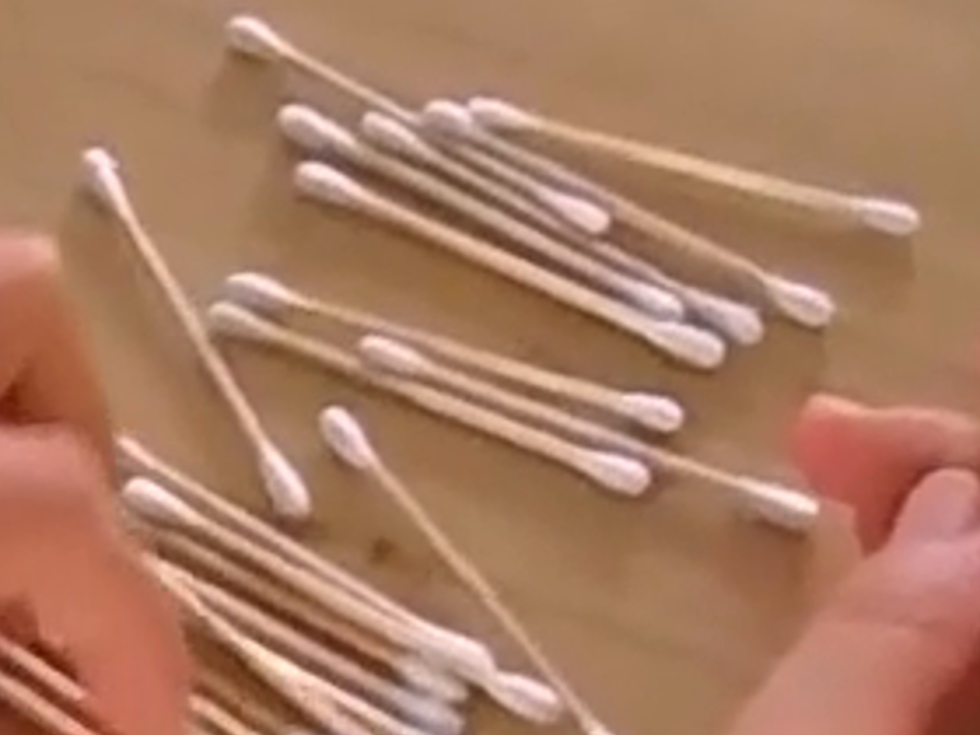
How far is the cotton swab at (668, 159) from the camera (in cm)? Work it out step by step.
Edge pixels: (466, 111), (924, 225)
True size ≈ 7.2 cm
Size in pixels = √((924 - 466)² + (225 - 111)²) = 472 px
Focal length ≈ 2310 px
Depth = focal length × true size / size in pixels = 2310 × 7.2 / 472 = 35.2 cm
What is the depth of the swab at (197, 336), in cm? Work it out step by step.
Edge pixels: (84, 148), (305, 523)
True size ≈ 6.5 cm
Size in pixels = √((305 - 84)² + (523 - 148)²) = 435 px
Depth = focal length × true size / size in pixels = 2310 × 6.5 / 435 = 34.5 cm
